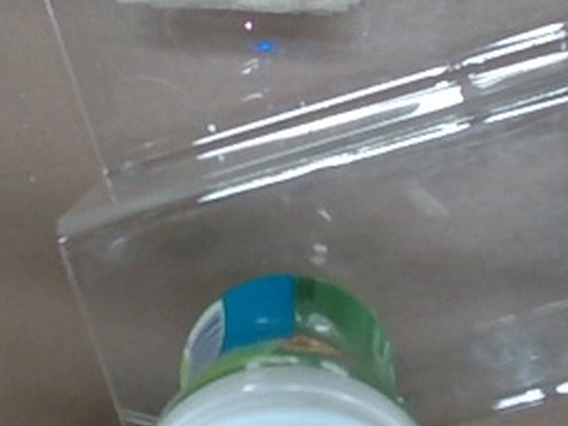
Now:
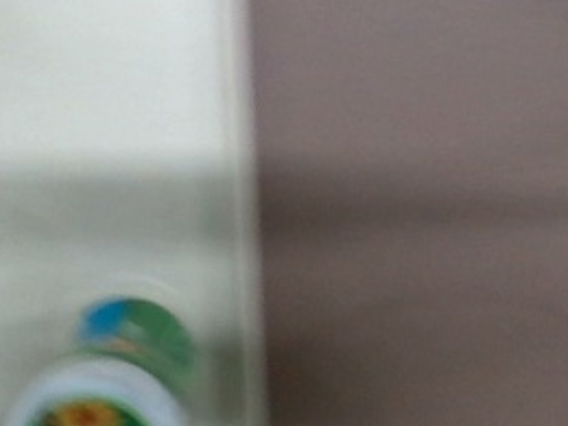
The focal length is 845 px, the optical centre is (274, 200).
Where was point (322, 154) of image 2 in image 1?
out of view
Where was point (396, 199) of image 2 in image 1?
out of view
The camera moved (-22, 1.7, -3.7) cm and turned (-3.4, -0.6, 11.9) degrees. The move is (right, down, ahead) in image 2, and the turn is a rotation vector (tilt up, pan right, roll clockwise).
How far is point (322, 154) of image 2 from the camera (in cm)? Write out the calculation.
Match in image 1: out of view, so can't triangulate
Depth ≈ 32.9 cm
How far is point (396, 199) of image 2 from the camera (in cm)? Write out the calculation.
Match in image 1: out of view, so can't triangulate
Depth ≈ 33.3 cm
